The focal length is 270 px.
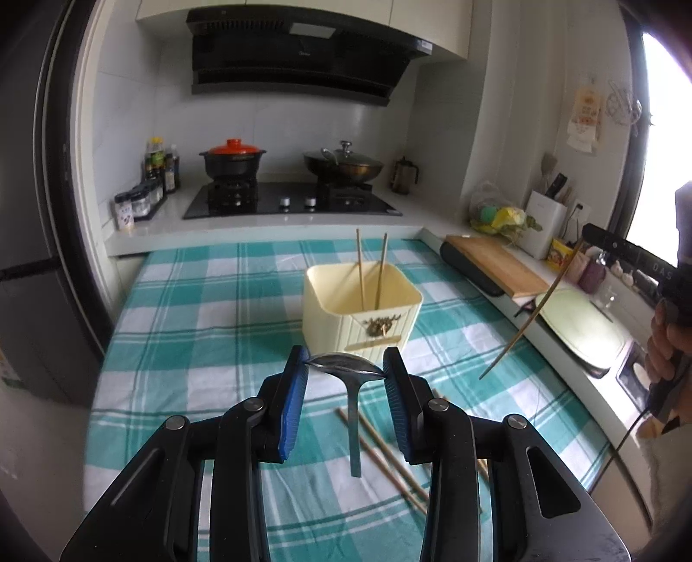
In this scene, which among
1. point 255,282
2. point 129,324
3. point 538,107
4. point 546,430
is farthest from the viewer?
point 538,107

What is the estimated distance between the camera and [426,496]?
0.809 ft

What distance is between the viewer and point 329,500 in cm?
24.0

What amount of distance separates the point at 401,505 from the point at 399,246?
28.57 inches

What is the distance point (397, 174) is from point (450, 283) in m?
0.776

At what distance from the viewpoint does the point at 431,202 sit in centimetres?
115.1

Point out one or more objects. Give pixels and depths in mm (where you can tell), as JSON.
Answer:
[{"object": "table", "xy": [195, 303], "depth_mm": 491}, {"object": "holder", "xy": [357, 311]}, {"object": "spoon", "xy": [346, 368], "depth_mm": 107}]

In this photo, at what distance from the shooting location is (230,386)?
35.4cm

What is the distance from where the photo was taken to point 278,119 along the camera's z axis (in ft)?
3.321

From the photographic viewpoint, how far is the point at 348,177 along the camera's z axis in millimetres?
905

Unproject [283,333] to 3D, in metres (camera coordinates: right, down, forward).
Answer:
(-0.108, 0.085, 0.465)

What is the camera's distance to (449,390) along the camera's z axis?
403 mm

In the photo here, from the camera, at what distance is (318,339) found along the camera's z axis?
385mm

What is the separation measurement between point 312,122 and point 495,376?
1.210m

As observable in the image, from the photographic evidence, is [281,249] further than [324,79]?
No

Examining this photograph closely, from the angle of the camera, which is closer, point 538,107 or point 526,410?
point 526,410

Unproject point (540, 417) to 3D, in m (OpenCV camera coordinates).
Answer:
(0.361, 0.242, 0.347)

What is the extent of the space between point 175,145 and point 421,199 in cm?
118.8
